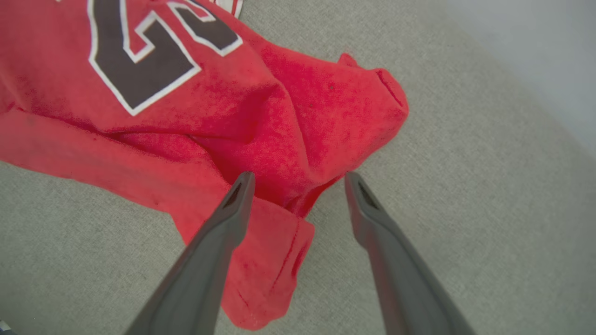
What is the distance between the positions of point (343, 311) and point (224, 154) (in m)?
0.150

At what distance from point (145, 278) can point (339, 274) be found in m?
0.149

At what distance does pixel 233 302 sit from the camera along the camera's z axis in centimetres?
13.8

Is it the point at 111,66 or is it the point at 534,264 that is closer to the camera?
the point at 111,66

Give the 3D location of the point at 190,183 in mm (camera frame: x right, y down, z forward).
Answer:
(-56, 10, 120)

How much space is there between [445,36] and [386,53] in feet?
0.242

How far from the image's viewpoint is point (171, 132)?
0.397 ft

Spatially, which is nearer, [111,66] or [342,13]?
[111,66]

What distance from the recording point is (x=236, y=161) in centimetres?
14.3

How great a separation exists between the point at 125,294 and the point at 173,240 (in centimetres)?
5.7

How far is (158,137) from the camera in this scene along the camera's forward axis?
0.124 m

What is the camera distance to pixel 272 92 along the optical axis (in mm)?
128

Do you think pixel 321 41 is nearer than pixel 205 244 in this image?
No

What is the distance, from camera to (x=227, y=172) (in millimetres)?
145

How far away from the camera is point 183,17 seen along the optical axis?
109 mm

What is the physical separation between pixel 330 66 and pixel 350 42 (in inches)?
2.49

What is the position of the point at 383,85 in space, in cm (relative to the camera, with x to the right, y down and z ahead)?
(5.9, -5.5, 15.5)

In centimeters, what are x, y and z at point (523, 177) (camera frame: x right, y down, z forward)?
(21.5, 1.2, 20.6)

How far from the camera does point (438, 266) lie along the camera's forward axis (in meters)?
0.185

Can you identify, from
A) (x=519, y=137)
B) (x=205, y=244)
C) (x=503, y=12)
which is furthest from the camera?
(x=503, y=12)

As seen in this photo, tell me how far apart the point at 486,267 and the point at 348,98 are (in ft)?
0.624

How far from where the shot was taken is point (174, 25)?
0.107 meters

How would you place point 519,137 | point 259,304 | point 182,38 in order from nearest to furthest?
1. point 182,38
2. point 259,304
3. point 519,137
